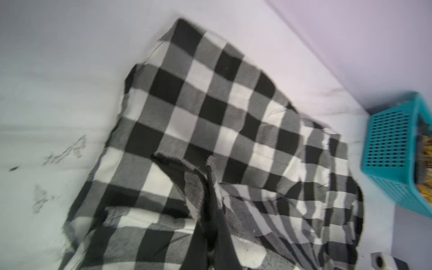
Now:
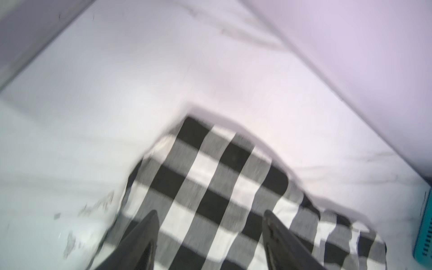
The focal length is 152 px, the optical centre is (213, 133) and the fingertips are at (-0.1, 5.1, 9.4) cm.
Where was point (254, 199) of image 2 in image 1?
[249, 102]
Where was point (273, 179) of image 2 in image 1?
[263, 85]
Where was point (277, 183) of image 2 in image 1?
[266, 87]
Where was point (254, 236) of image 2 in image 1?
[251, 136]
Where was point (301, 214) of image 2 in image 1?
[288, 115]
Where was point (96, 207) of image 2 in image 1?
[66, 154]
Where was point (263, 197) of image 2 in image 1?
[256, 100]
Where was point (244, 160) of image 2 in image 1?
[236, 68]
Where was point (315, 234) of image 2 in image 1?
[299, 133]
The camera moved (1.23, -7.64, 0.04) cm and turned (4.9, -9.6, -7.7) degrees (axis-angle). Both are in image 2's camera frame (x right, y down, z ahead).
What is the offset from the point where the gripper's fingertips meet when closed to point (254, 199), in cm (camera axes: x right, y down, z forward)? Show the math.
Match in image 1: (249, 102)
Lens distortion: small, but non-square pixels can throw off triangulation
Depth ~ 25.6 cm
Right of the camera ~ 7.0 cm
Down from the camera ~ 10.5 cm
Offset = (right, down, depth) - fingertips = (7.0, 10.5, 25.6) - (-0.1, 5.1, 9.4) = (7.1, 5.4, 16.2) cm
Is that point where the fingertips would close? no
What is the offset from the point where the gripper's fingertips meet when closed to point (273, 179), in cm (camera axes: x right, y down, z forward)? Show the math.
Match in image 1: (263, 85)
Lens distortion: small, but non-square pixels can throw off triangulation
Depth ~ 25.8 cm
Right of the camera ~ 10.3 cm
Down from the camera ~ 7.4 cm
Offset = (right, down, depth) - fingertips = (10.3, 7.4, 25.8) - (-0.1, 5.1, 9.4) = (10.4, 2.3, 16.4) cm
Is that point where the fingertips would close? no
